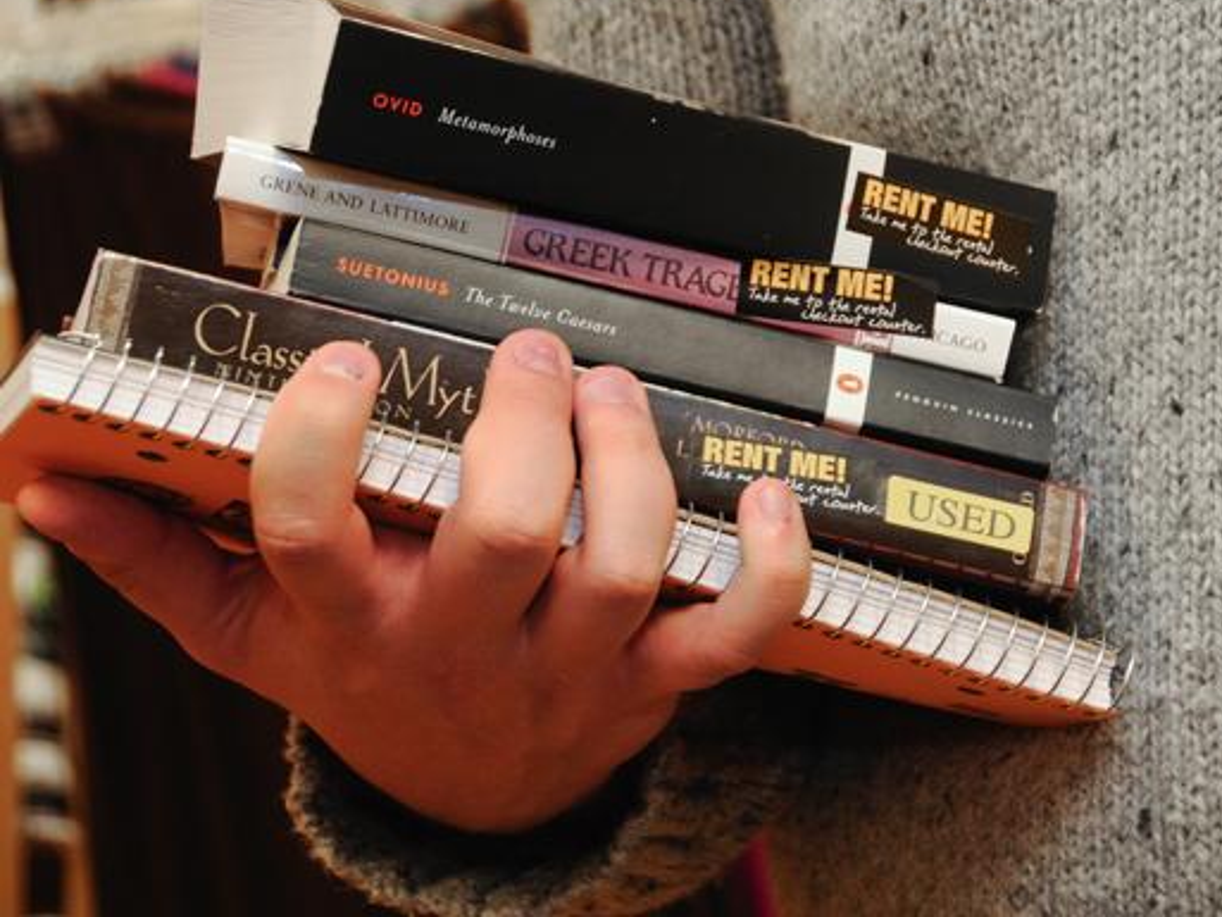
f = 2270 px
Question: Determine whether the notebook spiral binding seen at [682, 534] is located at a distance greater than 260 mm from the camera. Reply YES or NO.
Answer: YES.

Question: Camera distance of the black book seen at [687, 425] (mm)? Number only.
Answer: 516

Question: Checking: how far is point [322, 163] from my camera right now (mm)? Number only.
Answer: 522

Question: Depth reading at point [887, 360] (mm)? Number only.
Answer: 539

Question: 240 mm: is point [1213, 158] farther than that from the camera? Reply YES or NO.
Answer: YES.

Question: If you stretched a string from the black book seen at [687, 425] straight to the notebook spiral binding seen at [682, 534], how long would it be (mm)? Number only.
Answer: 25

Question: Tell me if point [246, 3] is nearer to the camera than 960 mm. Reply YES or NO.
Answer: YES.

